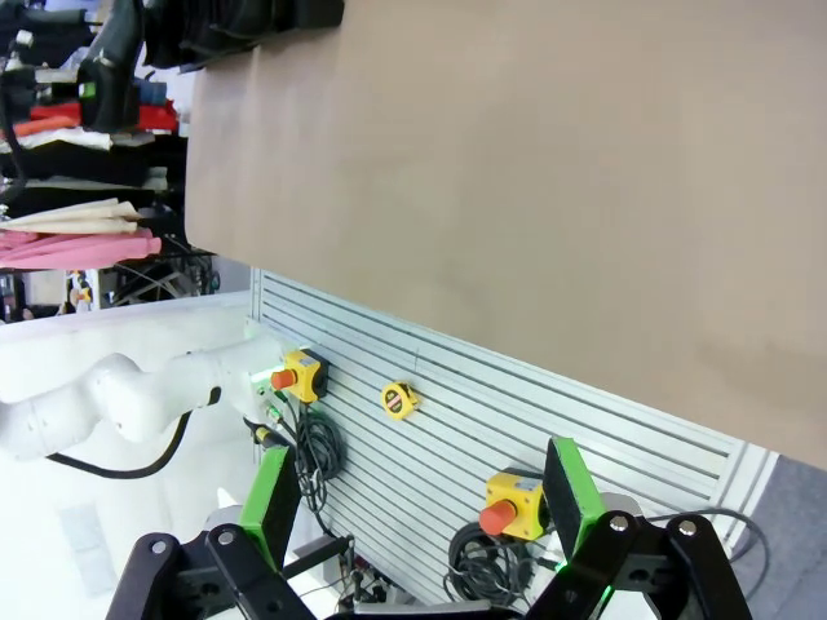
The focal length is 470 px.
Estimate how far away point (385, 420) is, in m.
0.81
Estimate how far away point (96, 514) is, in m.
1.51
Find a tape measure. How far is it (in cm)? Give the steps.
Pixel: (401, 401)
Endpoints: (388, 384), (407, 413)
Size in pixels = √((407 − 388)² + (413 − 384)²) = 35 px
Actual size ≈ 5.7 cm
Depth = focal length × actual size ÷ size in pixels = 470 × 5.7 ÷ 35 = 76.5 cm
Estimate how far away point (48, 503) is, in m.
1.34
